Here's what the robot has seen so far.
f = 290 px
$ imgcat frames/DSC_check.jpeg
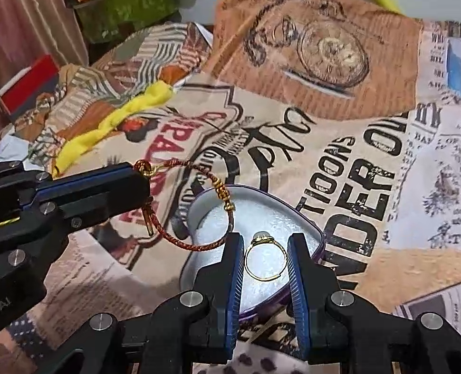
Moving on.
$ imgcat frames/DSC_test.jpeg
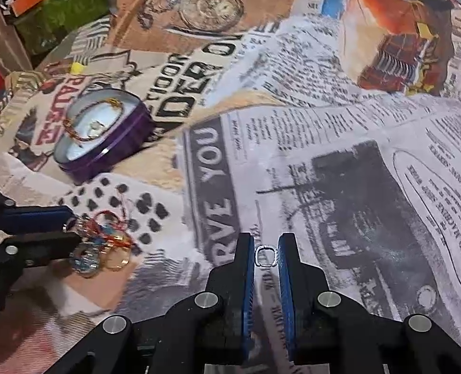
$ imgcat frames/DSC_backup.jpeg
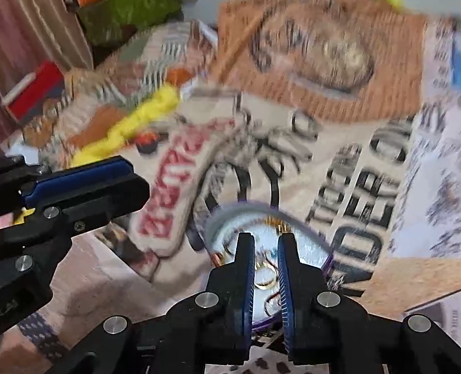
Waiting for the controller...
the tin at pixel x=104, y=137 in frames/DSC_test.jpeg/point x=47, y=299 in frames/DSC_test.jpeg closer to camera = point x=47, y=299 in frames/DSC_test.jpeg
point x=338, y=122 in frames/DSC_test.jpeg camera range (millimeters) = 217
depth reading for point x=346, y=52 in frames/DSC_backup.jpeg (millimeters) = 433
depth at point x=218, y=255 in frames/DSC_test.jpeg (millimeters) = 165
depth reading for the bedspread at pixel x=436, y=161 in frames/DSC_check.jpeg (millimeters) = 226
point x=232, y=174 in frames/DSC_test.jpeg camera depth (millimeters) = 191
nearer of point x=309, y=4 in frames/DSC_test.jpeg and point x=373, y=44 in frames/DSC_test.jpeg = point x=373, y=44 in frames/DSC_test.jpeg
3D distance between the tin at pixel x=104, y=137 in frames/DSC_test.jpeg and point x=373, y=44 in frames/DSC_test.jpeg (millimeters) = 352
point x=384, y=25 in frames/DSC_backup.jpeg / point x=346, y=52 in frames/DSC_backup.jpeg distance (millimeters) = 149
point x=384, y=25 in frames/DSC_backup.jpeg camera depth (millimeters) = 464
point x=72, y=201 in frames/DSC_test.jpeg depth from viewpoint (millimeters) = 197
